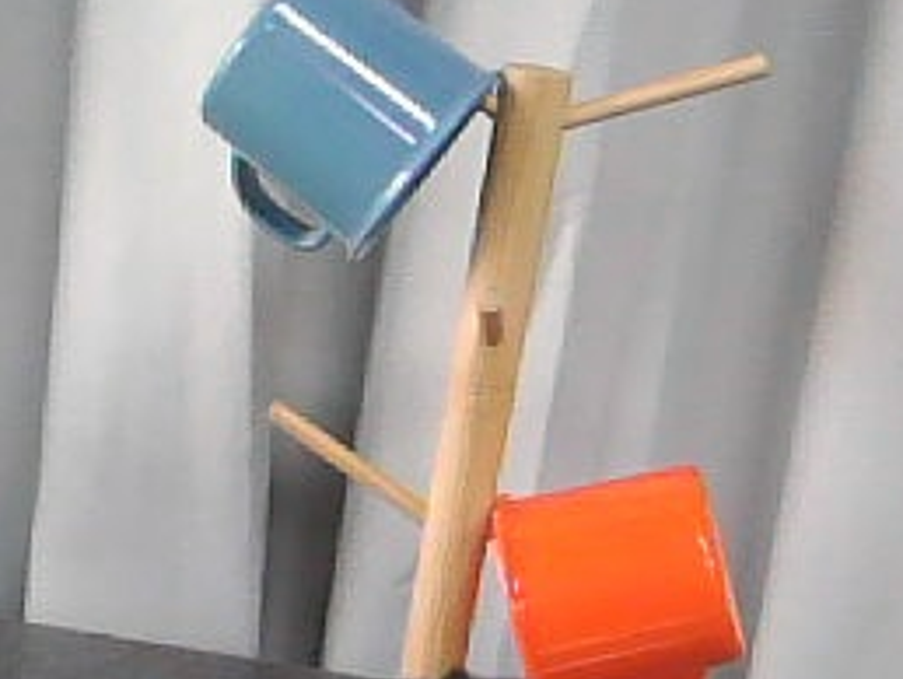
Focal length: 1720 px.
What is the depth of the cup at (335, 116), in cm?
51.5
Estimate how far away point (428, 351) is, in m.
0.712
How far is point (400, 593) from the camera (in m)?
0.739
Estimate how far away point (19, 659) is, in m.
0.712
